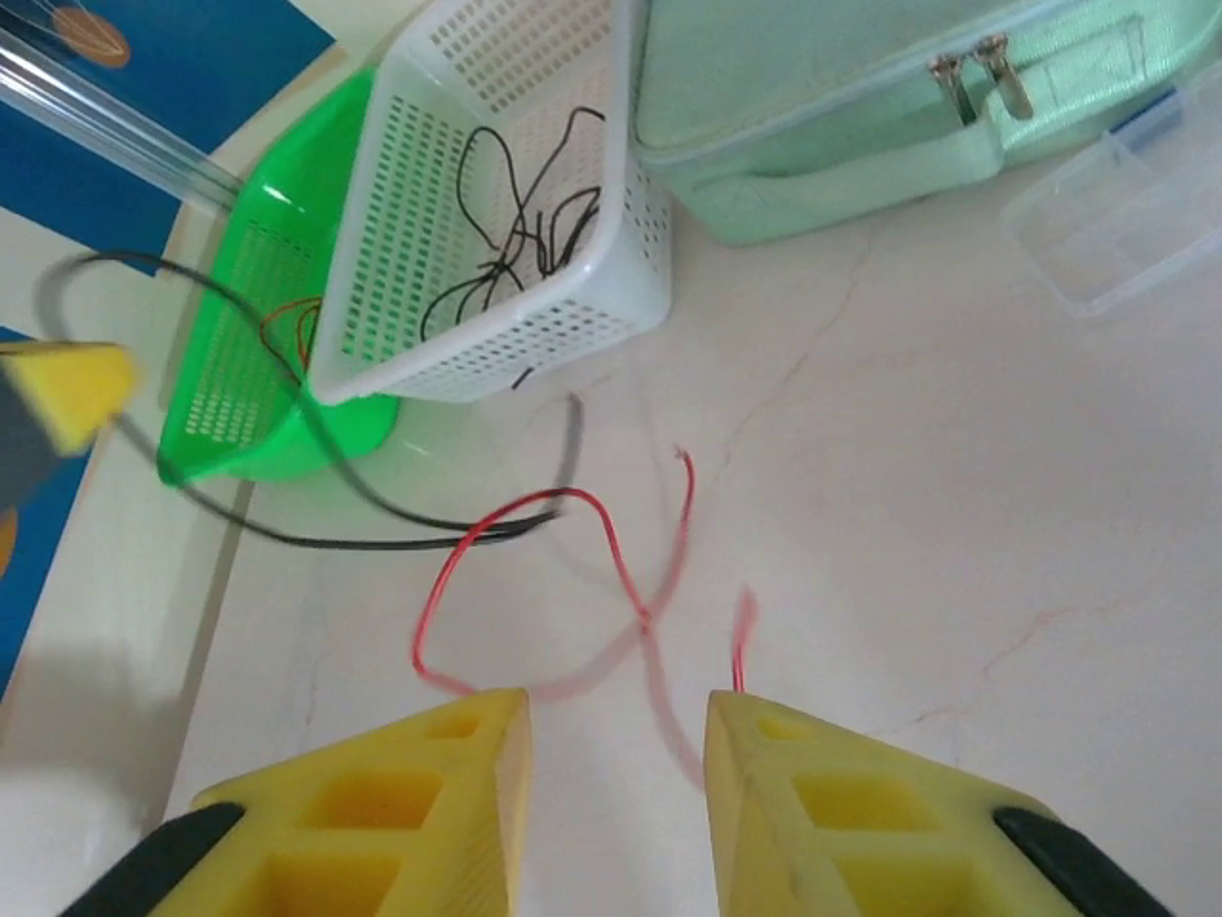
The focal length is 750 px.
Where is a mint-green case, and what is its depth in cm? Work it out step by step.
Pixel: (795, 115)
Endpoints: (636, 122), (1116, 122)
Size in the image = 1116 − 636 = 480 px
Real size ≈ 21.3 cm
Distance from the camera = focal length × real size / size in the image = 750 × 21.3 / 480 = 33.3 cm
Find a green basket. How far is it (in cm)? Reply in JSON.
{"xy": [235, 421], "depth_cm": 72.2}
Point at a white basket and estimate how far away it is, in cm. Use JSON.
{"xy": [506, 65], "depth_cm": 61.5}
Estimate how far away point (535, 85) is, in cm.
62.4
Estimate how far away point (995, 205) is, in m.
0.344
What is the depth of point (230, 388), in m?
0.724
